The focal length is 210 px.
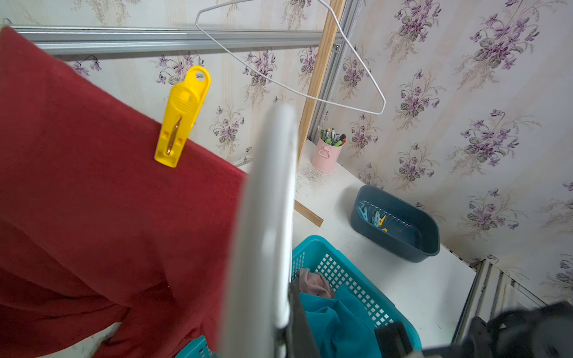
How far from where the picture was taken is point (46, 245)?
0.174 meters

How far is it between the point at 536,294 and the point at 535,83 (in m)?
0.547

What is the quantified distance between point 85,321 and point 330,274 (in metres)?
0.447

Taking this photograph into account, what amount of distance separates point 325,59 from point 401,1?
0.421 meters

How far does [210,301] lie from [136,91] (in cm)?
43.6

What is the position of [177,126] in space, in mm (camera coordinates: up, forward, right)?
(25, 108, -56)

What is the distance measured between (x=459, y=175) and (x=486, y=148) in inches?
3.91

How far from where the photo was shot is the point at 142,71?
430 mm

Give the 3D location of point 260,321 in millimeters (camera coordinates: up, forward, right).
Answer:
(-44, 73, -9)

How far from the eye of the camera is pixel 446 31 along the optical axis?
1.901ft

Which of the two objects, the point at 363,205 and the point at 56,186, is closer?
the point at 56,186

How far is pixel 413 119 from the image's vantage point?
0.709 metres

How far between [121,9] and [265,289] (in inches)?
19.80

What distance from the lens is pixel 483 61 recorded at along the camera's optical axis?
1.803 feet

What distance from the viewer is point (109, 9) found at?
347mm

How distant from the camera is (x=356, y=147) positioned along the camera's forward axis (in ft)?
2.932

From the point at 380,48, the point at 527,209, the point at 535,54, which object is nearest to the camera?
the point at 535,54

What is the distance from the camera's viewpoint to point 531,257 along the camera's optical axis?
61.4 centimetres

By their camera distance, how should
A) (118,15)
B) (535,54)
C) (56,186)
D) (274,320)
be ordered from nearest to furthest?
(274,320) < (56,186) < (118,15) < (535,54)

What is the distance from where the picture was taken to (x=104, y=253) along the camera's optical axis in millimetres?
202

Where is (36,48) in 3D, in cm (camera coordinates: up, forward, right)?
(5.6, 9.3, -11.3)

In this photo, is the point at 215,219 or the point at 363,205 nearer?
the point at 215,219
